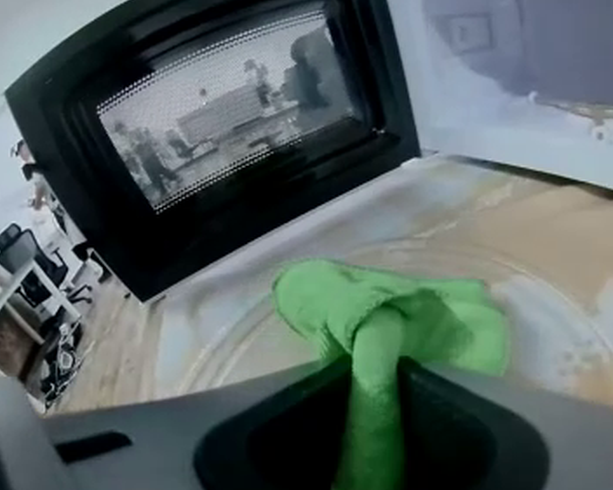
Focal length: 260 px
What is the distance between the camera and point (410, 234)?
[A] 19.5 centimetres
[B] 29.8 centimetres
[A]

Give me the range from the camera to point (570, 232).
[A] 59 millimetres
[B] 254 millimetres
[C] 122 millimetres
[C]

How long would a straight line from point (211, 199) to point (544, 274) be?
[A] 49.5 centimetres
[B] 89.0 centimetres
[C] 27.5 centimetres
[C]

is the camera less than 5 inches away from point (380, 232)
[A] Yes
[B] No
[B]

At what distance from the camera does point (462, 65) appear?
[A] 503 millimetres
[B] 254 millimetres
[B]

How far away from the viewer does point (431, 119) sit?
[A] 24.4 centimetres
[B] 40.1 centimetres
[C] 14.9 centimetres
[A]

